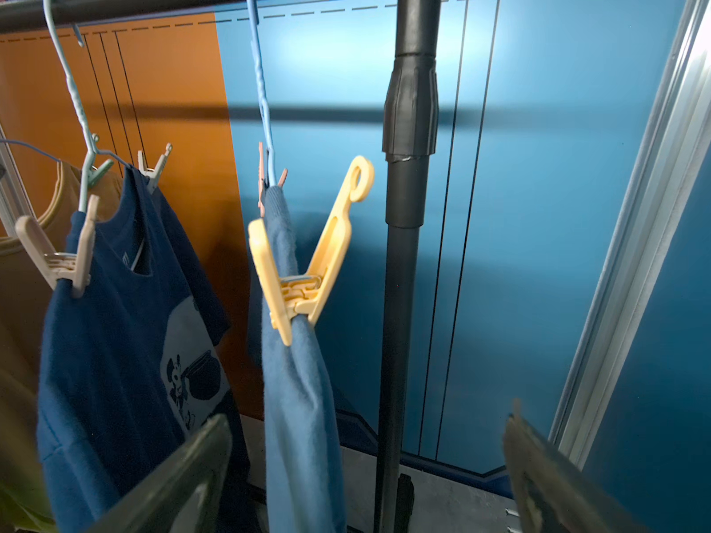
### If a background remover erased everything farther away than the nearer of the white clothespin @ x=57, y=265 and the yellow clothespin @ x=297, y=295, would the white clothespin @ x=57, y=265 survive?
no

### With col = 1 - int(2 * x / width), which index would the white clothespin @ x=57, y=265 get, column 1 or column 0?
column 1

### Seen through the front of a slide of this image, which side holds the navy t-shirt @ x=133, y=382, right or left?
left

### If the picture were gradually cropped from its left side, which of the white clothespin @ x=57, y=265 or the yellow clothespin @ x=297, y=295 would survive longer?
the yellow clothespin

